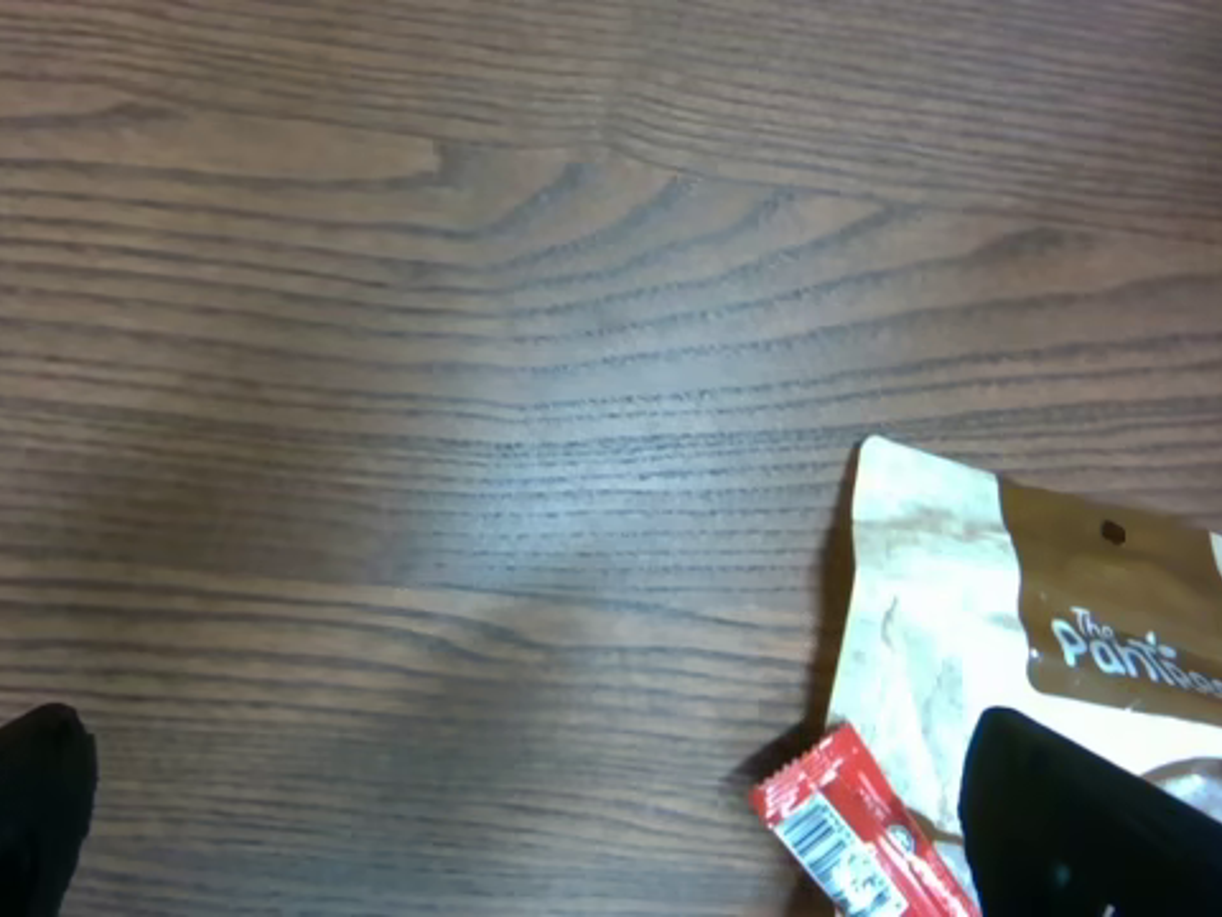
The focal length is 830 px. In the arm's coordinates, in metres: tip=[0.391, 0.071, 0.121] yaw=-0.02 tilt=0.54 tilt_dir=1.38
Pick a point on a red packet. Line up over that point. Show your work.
Red packet: pixel (828, 803)
Where the gripper would land: (463, 623)
Error right in the image ≈ 0.094 m
Error up in the image ≈ -0.045 m
Image right, in the arm's axes = (cos(yaw), sin(yaw)) = (cos(-0.02), sin(-0.02)) = (1.000, -0.020)
Image up, in the arm's axes = (-sin(yaw), cos(yaw)) = (0.020, 1.000)
Move = error right * image right + error up * image up = 0.094 * (1.000, -0.020) + (-0.045) * (0.020, 1.000) = (0.093, -0.047) m
Goal = tip + move = (0.391, 0.071) + (0.093, -0.047) = (0.484, 0.024) m
Length of the move = sqrt(0.093^2 + (-0.047)^2) = 0.104 m
Lined up before moving (within 0.02 m)? 0.104 >= 0.02, so no
